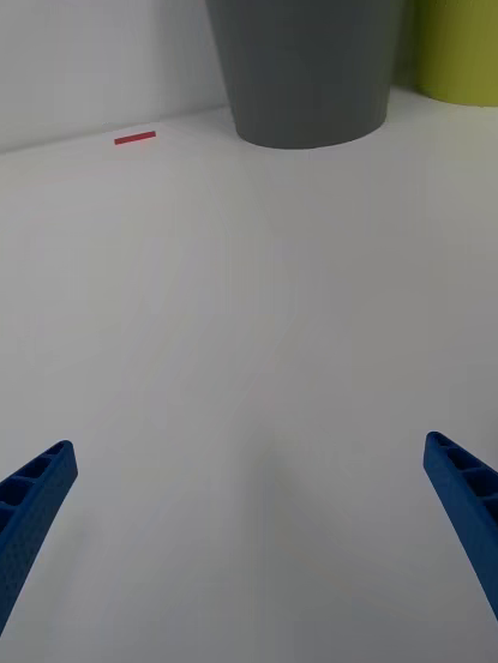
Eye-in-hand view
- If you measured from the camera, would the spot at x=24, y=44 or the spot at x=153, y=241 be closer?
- Going with the spot at x=153, y=241.
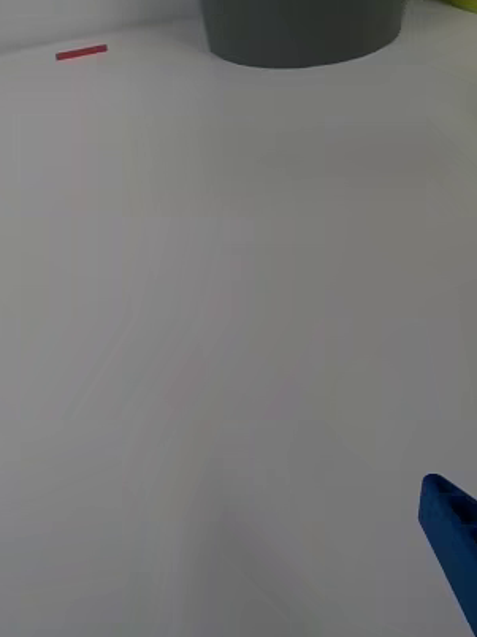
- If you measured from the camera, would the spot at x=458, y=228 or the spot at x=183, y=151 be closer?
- Going with the spot at x=458, y=228.
